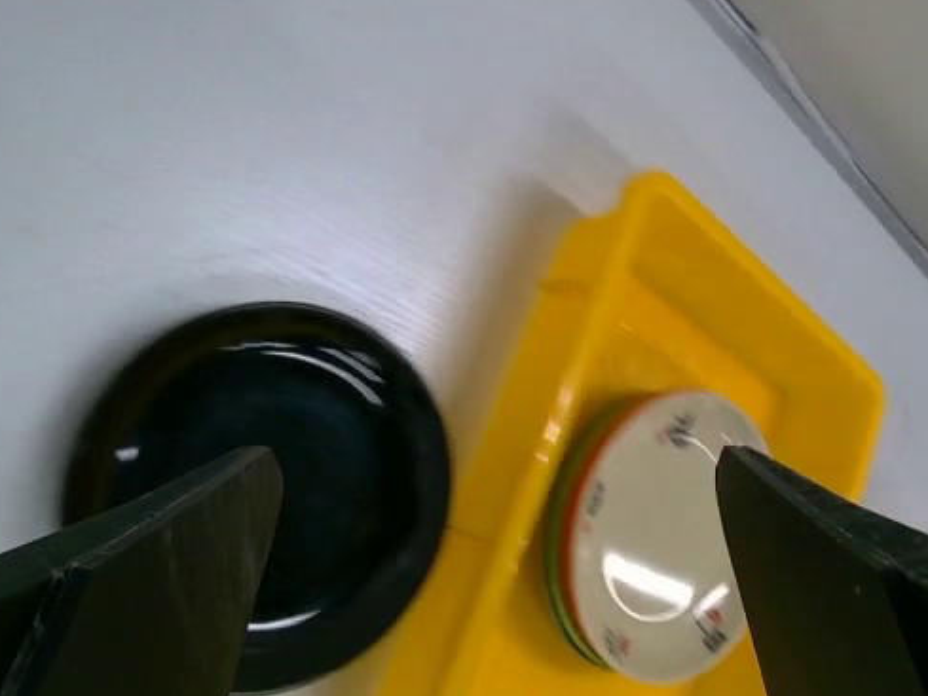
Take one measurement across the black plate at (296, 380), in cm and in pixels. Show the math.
Real span ≈ 14.7 cm
Opposite edges: (143, 351), (405, 607)
Span in pixels = √((405 - 143)² + (607 - 351)²) = 366 px
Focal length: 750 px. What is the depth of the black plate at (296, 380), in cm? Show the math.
Depth = focal length × real span / span in pixels = 750 × 14.7 / 366 = 30.1 cm
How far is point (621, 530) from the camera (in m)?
0.373
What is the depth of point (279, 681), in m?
0.284
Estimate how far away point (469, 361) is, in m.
0.351
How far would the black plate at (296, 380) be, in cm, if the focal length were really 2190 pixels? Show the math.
Depth = focal length × real span / span in pixels = 2190 × 14.7 / 366 = 88.0 cm
